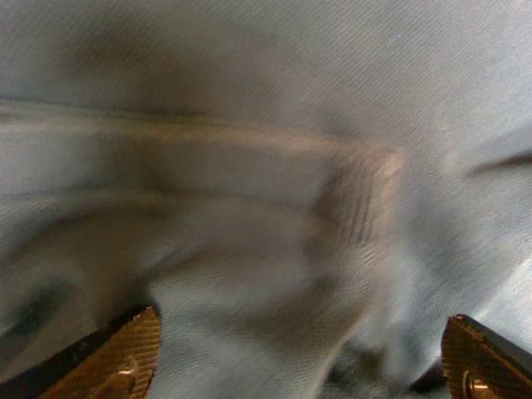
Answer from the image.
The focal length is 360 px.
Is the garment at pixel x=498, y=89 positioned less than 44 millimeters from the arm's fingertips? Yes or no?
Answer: no
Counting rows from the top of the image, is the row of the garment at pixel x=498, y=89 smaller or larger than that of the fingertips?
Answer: smaller
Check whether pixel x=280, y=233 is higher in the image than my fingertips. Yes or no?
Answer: yes
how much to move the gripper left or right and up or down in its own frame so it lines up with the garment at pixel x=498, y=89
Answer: right: 72 millimeters, then up: 51 millimeters
